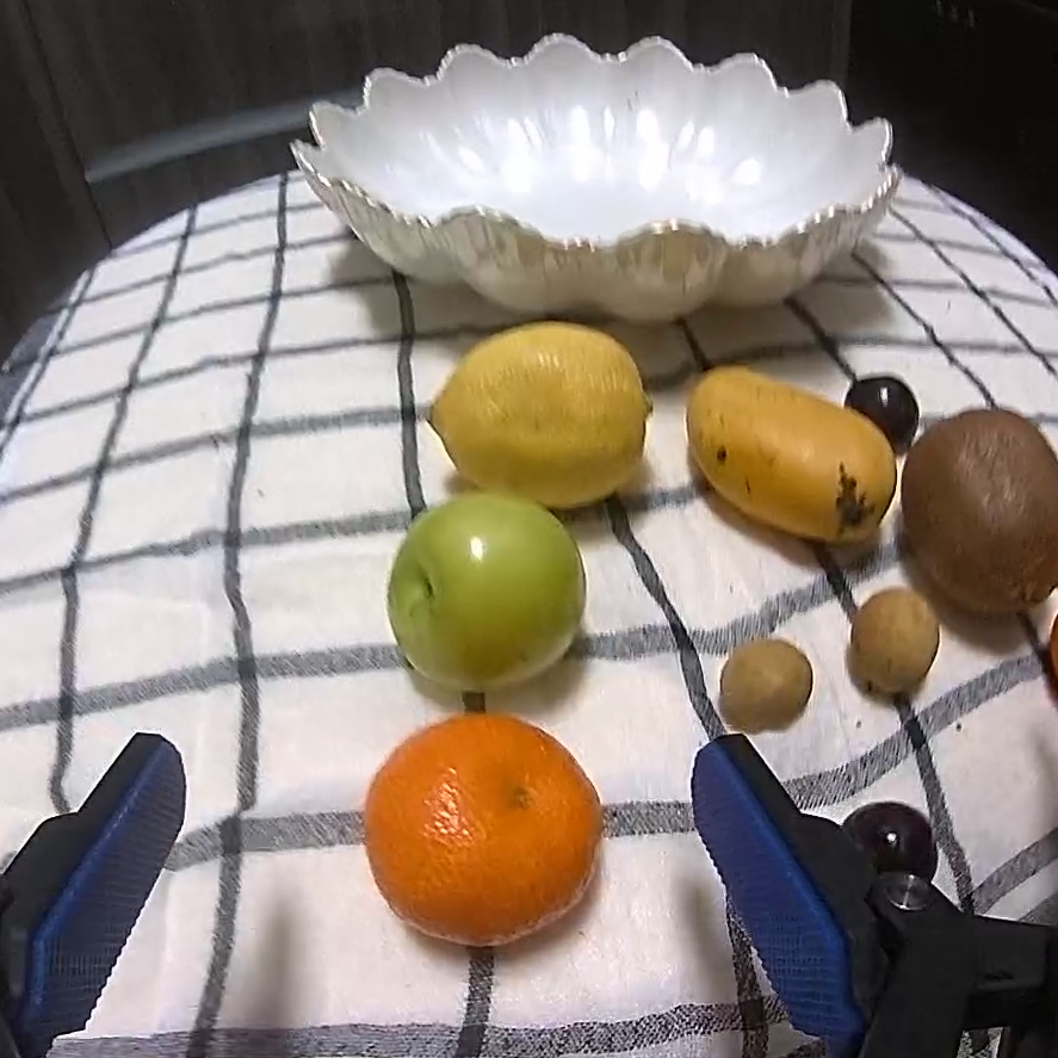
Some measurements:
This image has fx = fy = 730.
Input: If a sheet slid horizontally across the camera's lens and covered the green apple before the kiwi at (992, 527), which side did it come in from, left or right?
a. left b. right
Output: a.
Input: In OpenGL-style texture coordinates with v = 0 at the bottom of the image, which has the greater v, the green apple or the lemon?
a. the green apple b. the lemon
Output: b.
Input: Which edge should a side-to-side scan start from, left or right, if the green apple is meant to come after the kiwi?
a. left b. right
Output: b.
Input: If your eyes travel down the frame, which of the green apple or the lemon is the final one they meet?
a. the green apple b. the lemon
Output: a.
